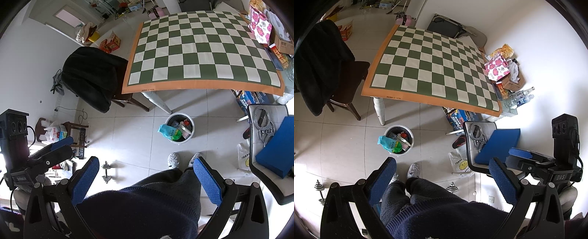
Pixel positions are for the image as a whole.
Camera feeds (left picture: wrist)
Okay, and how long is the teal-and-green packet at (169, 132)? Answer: around 18.0 cm
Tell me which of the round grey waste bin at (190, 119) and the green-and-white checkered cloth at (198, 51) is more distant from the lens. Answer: the round grey waste bin
